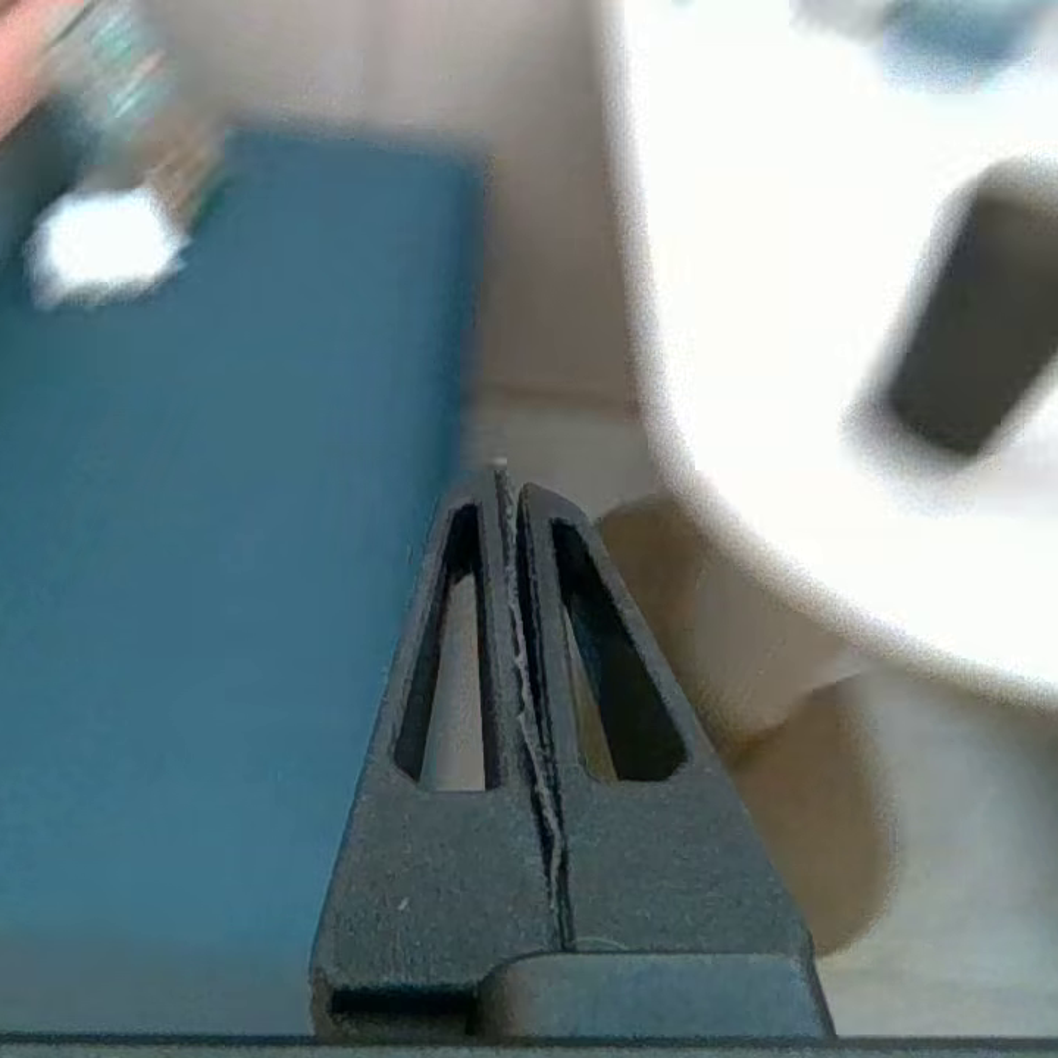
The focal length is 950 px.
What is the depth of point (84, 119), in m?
1.056
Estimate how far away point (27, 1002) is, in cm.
64.5
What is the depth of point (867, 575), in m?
0.400
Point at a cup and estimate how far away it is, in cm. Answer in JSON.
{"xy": [1002, 322], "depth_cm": 41.2}
